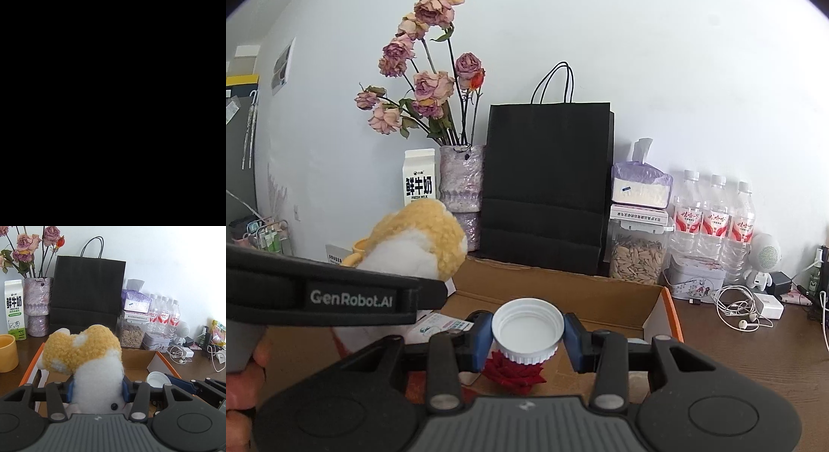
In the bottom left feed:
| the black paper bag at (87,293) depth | 18 inches. |
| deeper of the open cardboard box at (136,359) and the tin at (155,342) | The tin. |
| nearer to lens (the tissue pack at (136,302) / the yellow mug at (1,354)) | The yellow mug. |
